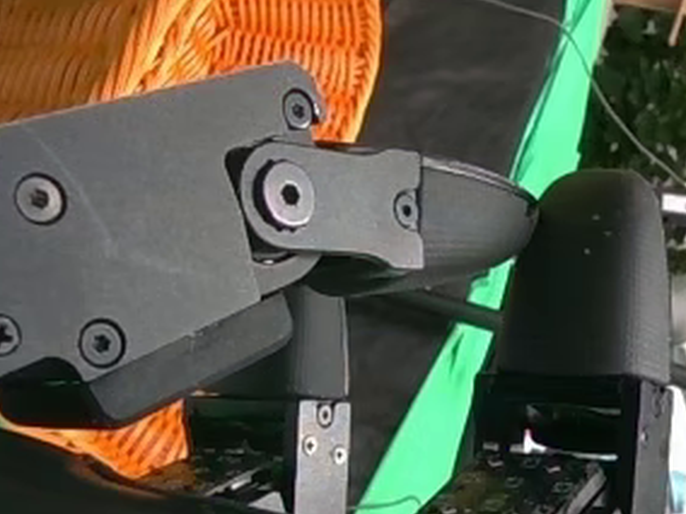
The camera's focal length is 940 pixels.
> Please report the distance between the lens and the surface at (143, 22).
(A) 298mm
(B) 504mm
A
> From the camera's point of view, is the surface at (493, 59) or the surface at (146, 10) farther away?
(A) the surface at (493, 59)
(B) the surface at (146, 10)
A
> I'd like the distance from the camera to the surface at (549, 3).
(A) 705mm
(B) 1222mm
B
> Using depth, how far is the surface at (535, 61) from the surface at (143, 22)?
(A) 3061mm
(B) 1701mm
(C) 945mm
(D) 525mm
C
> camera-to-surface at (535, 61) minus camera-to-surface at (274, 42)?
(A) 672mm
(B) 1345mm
A
